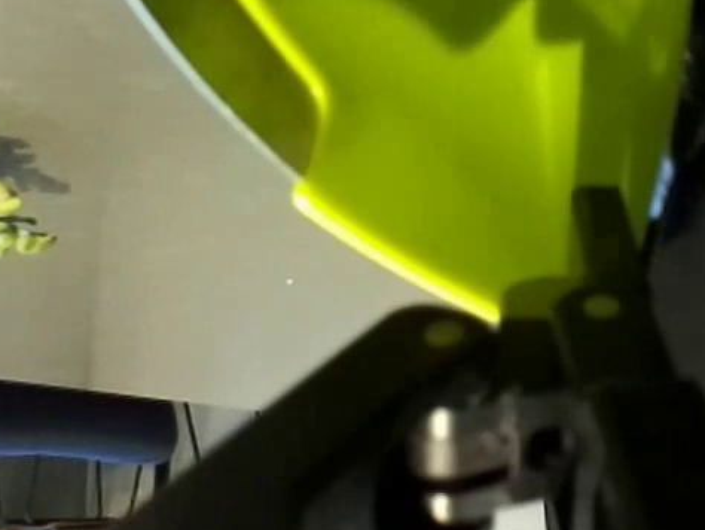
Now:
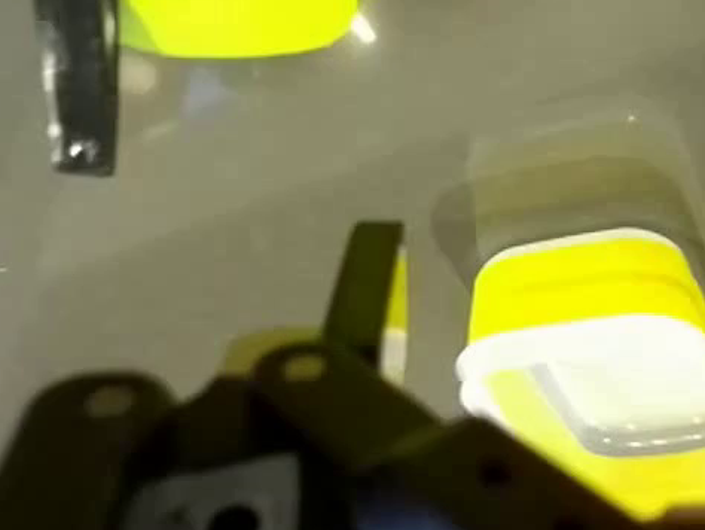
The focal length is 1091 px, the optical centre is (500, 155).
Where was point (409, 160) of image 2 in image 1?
out of view
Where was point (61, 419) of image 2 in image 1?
on the gripper
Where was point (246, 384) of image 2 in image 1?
on the gripper
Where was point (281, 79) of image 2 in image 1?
out of view
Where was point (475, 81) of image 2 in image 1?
out of view
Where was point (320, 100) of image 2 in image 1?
out of view
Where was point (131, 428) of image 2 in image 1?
on the gripper
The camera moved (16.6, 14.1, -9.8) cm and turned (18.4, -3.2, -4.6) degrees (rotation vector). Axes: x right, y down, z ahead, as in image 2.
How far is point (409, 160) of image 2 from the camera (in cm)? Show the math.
In image 1: out of view, so can't triangulate
Depth by eye ≈ 47.0 cm
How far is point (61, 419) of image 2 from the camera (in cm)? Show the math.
In image 1: it moves with the camera, so can't triangulate
Depth by eye ≈ 10.4 cm
